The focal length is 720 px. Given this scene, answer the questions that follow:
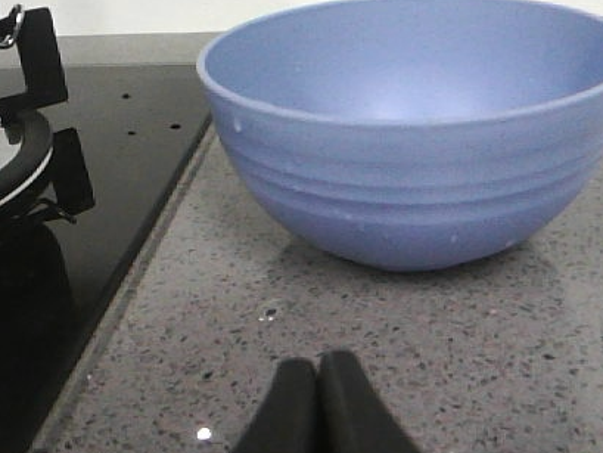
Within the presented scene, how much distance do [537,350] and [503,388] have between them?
0.021 metres

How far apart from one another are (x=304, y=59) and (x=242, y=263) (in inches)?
3.84

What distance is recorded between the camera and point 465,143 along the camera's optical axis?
7.47 inches

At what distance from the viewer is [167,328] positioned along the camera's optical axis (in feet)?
0.794

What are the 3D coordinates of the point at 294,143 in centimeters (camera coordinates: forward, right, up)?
(20.5, -0.2, 2.4)

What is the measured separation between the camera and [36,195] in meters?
0.321

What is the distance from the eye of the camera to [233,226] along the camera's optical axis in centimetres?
29.9

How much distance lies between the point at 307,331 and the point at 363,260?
2.9 centimetres

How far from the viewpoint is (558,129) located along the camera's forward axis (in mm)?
195

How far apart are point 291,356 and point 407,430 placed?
0.045m

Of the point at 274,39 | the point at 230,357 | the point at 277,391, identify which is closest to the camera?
the point at 277,391

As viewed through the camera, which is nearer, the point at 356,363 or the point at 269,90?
the point at 356,363

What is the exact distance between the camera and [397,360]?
219 mm

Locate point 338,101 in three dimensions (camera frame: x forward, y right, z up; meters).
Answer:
(0.322, 0.017, 0.056)

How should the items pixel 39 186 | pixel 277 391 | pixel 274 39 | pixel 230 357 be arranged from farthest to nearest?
1. pixel 39 186
2. pixel 274 39
3. pixel 230 357
4. pixel 277 391

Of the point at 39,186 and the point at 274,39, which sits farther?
the point at 39,186

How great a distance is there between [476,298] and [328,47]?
0.134 meters

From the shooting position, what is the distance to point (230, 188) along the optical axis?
33.0 cm

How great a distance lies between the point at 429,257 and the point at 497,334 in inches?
1.26

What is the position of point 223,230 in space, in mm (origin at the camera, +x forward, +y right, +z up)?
(296, -32, -2)

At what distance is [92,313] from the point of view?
244mm

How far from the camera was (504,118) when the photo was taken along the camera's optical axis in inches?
7.35
